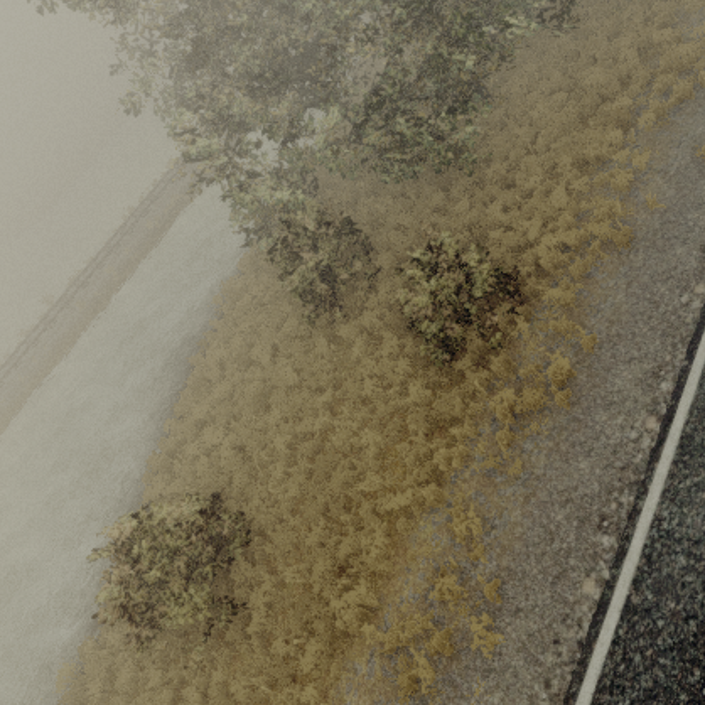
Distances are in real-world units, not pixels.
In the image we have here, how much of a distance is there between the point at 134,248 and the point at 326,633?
84.7 ft

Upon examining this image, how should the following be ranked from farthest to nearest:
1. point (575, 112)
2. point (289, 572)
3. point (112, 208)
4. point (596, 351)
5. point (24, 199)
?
point (24, 199) > point (112, 208) > point (575, 112) > point (289, 572) > point (596, 351)

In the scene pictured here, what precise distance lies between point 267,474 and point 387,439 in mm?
3713

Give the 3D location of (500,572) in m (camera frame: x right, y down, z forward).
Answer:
(2.53, 3.76, 9.75)

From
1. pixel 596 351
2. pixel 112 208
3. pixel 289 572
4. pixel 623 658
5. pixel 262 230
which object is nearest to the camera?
pixel 623 658

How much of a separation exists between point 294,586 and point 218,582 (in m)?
2.04

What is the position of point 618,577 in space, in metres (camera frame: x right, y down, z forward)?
(4.01, 3.37, 8.63)

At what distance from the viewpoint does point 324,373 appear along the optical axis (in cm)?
1510

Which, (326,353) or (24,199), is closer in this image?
(326,353)

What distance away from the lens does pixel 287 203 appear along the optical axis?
50.2ft

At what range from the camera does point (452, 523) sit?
34.0 ft

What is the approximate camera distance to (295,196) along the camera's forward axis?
48.4ft

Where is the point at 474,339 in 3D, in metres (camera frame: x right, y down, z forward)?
(2.83, -0.34, 12.73)

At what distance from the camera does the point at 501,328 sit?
12480 mm

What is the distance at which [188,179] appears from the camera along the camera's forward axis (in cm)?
3219

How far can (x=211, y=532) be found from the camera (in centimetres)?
1167

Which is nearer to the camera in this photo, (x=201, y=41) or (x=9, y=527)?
(x=201, y=41)

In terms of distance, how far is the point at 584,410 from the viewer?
1050 centimetres

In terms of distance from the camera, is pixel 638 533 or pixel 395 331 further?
pixel 395 331

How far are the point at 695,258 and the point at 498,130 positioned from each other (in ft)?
27.2
